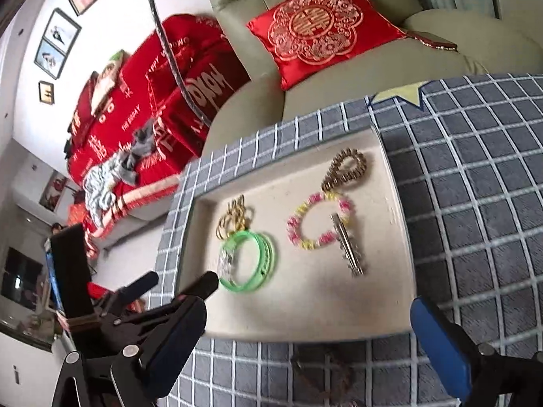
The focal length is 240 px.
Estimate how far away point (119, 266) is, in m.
1.793
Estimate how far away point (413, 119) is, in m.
0.263
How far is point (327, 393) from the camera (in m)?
0.186
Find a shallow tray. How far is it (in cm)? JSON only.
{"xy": [312, 299], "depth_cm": 23.0}
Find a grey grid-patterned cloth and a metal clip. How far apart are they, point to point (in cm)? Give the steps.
Grey grid-patterned cloth: at (506, 206), depth ~ 17.3 cm
Metal clip: at (348, 245), depth ~ 22.8 cm
Difference across the image ~ 15.4 cm
Depth difference = 22.8 - 17.3 = 5.5 cm
Straight-line distance = sqrt(difference across the image**2 + depth difference**2) = sqrt(15.4**2 + 5.5**2) = 16.4 cm
